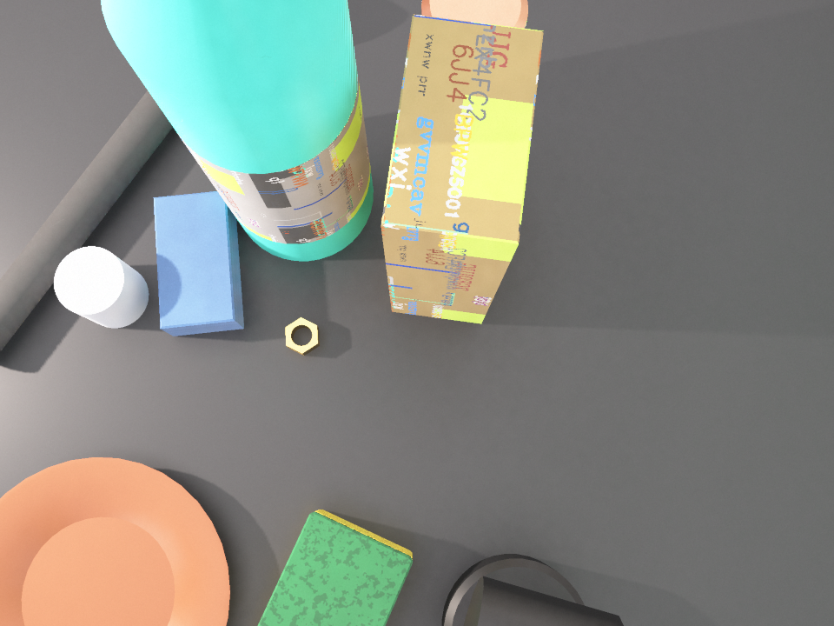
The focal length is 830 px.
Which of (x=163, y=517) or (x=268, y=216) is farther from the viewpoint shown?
(x=163, y=517)

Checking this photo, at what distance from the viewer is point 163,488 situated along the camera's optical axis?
478 millimetres

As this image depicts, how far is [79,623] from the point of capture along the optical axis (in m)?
0.475

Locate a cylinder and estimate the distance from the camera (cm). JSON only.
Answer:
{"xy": [101, 287], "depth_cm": 47.0}

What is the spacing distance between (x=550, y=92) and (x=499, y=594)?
0.322 m

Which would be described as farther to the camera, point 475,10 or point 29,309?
point 29,309

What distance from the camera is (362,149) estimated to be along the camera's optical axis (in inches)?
16.95

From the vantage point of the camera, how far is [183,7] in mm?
265

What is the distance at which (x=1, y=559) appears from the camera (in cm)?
47.4

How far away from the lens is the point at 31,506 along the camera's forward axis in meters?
0.478

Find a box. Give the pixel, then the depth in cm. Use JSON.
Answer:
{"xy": [459, 165], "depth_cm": 33.8}

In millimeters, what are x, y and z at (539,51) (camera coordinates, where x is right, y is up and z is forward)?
(51, 109, 348)

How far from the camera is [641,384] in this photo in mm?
506

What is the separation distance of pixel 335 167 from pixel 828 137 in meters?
0.339

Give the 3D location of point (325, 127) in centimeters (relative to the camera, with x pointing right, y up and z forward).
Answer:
(-3.9, 7.9, 35.1)

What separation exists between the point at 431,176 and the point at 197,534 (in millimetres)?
264

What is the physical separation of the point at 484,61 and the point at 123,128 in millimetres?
265

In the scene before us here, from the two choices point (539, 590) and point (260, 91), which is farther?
point (539, 590)

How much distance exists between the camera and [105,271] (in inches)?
18.56
